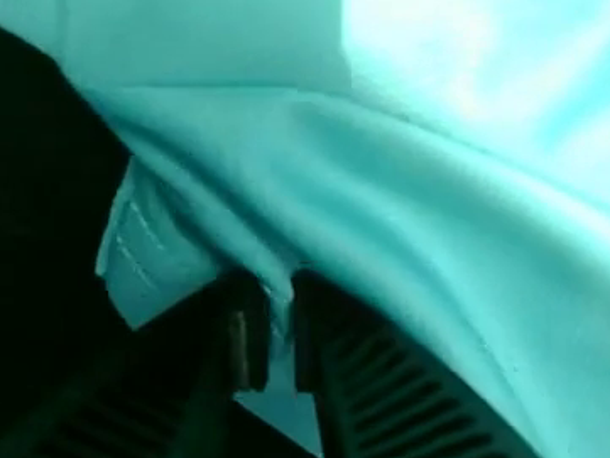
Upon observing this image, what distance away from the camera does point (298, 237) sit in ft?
0.396

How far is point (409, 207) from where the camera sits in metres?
0.120

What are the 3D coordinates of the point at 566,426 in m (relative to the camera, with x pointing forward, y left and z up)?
(0.138, -0.047, -0.035)

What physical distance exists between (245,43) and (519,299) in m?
0.061

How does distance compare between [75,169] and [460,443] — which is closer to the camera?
[460,443]

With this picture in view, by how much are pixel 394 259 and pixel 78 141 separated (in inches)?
2.14

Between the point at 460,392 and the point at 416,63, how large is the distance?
0.154ft

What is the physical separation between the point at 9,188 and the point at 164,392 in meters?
0.049

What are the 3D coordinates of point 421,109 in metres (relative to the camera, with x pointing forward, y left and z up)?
(0.113, -0.017, 0.018)

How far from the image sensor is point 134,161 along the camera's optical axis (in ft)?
0.405

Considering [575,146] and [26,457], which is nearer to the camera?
[26,457]

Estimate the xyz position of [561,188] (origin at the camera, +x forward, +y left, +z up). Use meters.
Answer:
(0.118, -0.040, 0.006)

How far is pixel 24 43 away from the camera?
4.49 inches

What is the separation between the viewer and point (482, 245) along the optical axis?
0.122m

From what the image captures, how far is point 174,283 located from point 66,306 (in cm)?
2.2

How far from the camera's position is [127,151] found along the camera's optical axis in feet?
0.403

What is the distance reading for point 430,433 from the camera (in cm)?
9.3

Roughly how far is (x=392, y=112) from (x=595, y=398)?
0.064m

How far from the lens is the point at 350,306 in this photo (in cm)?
11.6

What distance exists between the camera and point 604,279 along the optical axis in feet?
0.396

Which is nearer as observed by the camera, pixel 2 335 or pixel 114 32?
pixel 114 32
